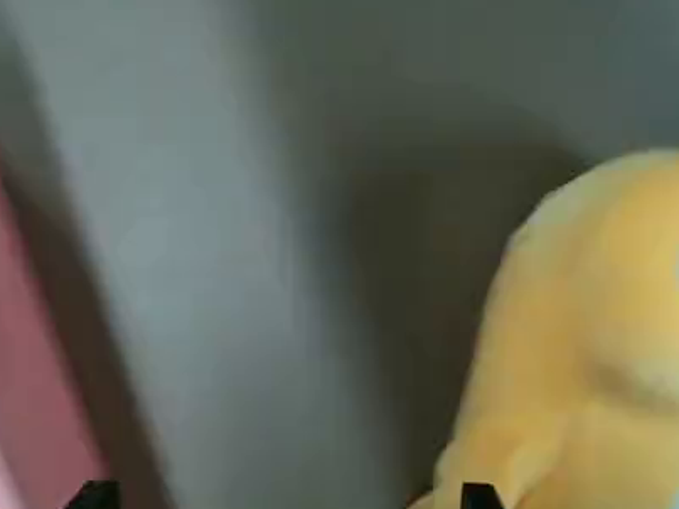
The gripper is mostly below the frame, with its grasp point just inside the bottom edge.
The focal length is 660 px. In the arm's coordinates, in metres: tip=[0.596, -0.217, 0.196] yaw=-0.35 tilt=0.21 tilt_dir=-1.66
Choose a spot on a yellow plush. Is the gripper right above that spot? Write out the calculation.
Yellow plush: pixel (637, 319)
Where the gripper would land: (296, 261)
Gap right in the image ≈ 0.126 m
Gap up in the image ≈ 0.008 m (measured parallel to the ground, though from here the point appears below the landing spot)
Image right, in the arm's axes = (cos(yaw), sin(yaw)) = (cos(-0.35), sin(-0.35)) = (0.939, -0.343)
Image up, in the arm's axes = (-sin(yaw), cos(yaw)) = (0.343, 0.939)
Move = gap right · image right + gap up · image up = 0.126 · (0.939, -0.343) + 0.008 · (0.343, 0.939) = (0.121, -0.036) m
Target = tip + move = (0.596, -0.217) + (0.121, -0.036) = (0.717, -0.253) m
Distance to move = √(0.121² + (-0.036)²) = 0.126 m
Lined up (within 0.02 m)? 0.126 ≥ 0.02, so no
